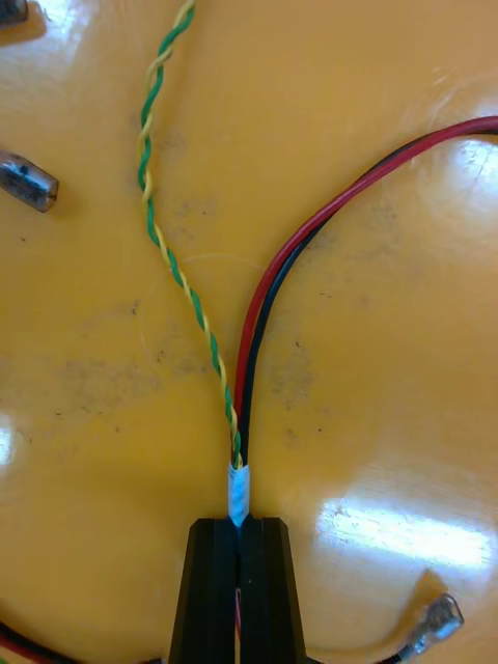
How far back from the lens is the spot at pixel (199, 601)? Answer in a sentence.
The spot at pixel (199, 601) sits 8 cm from the camera.
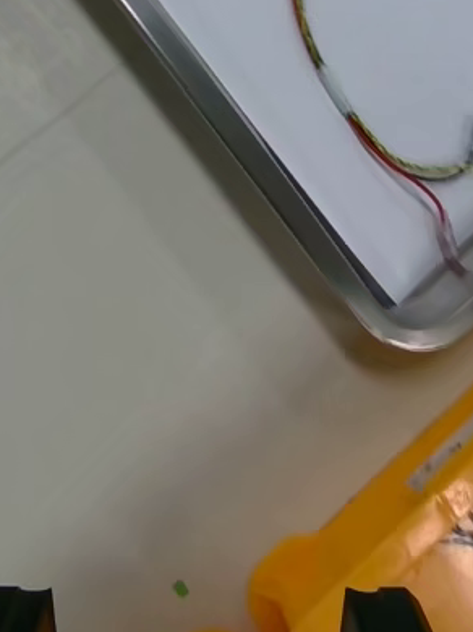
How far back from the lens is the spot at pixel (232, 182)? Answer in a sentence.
The spot at pixel (232, 182) sits 28 cm from the camera.
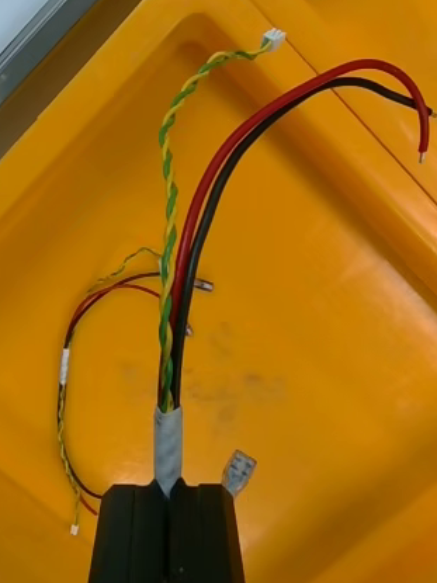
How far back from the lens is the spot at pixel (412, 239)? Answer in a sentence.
The spot at pixel (412, 239) sits 26 cm from the camera.
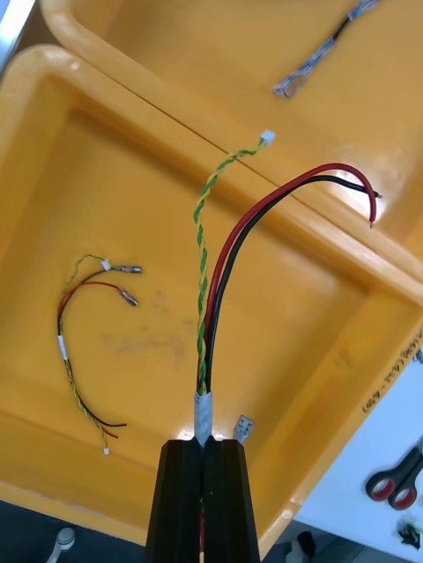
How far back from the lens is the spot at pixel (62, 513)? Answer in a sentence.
The spot at pixel (62, 513) sits 28 cm from the camera.
